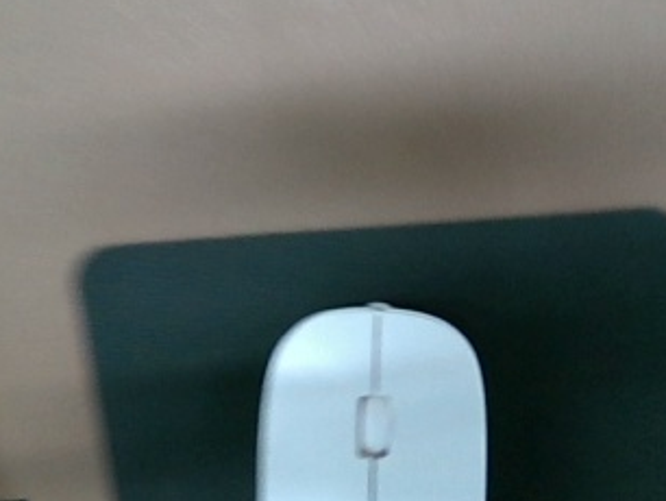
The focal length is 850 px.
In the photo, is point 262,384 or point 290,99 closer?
point 290,99

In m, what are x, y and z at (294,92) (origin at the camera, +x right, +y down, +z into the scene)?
(-0.010, -0.040, 0.213)

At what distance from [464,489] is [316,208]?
0.082 metres

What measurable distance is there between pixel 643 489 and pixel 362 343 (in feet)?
0.296

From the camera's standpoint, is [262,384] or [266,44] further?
[262,384]

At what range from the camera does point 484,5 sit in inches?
8.01

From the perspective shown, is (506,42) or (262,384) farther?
(262,384)

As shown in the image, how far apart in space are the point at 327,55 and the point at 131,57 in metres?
0.050

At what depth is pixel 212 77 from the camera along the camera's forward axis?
213mm

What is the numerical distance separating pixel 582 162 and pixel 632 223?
0.021 m

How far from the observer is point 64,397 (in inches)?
9.46

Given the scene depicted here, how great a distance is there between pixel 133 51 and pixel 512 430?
0.468 ft

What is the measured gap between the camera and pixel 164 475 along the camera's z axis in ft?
0.803

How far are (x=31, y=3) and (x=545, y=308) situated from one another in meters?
0.154

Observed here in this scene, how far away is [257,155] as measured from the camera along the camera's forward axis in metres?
0.218

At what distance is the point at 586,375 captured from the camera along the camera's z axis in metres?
0.228

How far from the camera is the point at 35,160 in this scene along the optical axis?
22.2 centimetres

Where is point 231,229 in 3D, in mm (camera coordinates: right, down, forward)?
(-27, -6, 224)

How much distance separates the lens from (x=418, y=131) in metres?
0.213

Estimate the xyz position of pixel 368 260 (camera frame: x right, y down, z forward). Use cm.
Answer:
(0.9, 0.2, 22.3)

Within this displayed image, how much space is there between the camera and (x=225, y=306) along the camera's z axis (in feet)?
0.752
